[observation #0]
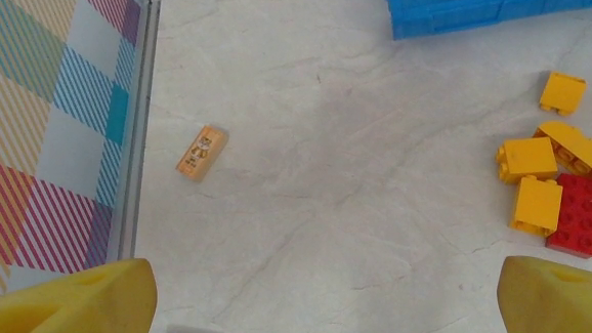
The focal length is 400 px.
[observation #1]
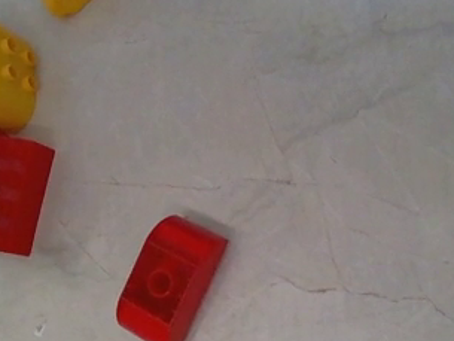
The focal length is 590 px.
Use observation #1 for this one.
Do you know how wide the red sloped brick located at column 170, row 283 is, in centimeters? Measured across, the red sloped brick located at column 170, row 283 comes to 3.7 centimeters.
